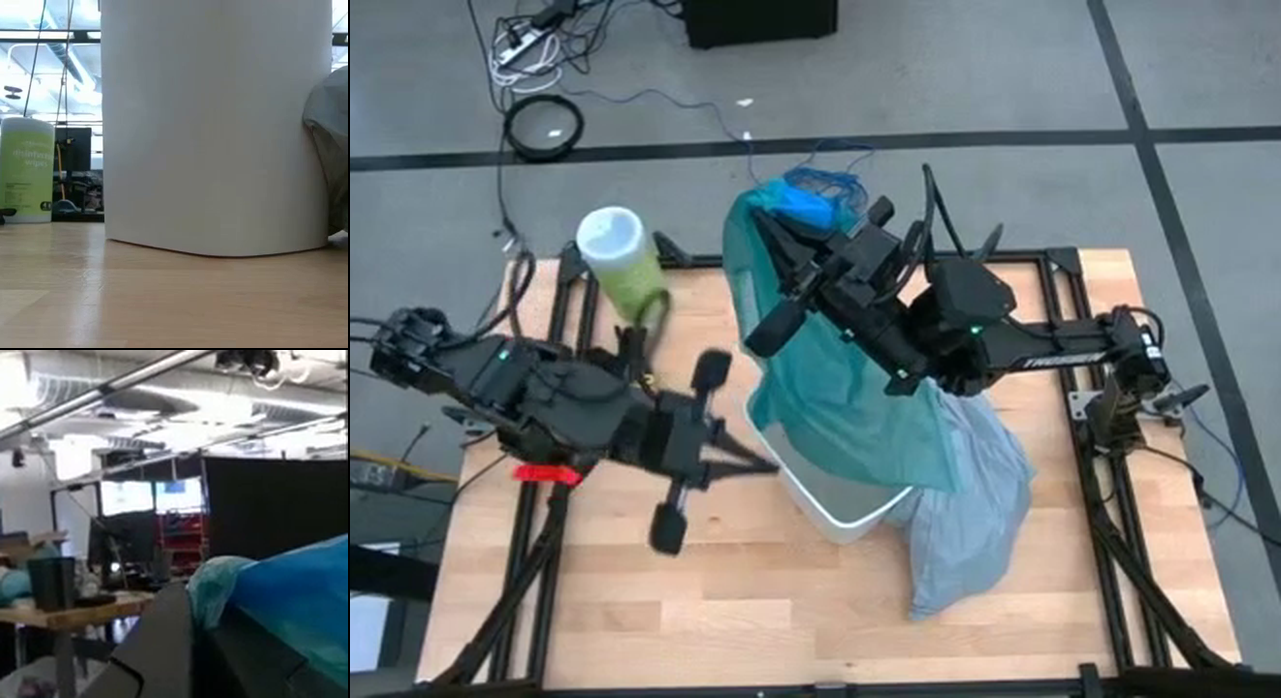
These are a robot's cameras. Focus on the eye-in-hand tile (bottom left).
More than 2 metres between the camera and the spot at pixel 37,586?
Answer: Yes.
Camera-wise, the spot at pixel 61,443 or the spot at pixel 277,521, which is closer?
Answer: spot at pixel 277,521
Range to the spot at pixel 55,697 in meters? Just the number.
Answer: 2.77
